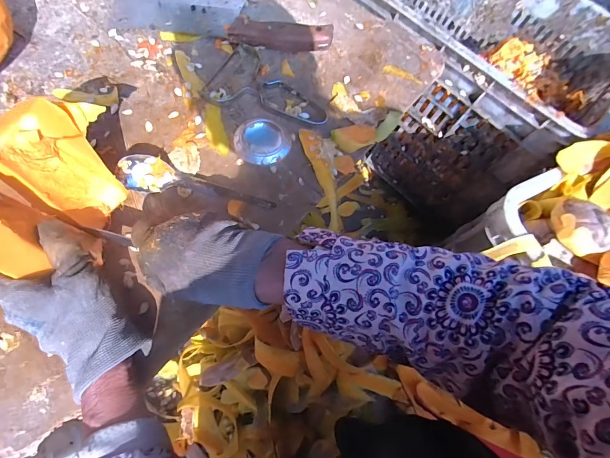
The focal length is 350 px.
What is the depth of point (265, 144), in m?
0.386
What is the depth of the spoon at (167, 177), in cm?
36.0
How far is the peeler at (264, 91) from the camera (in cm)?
41.9
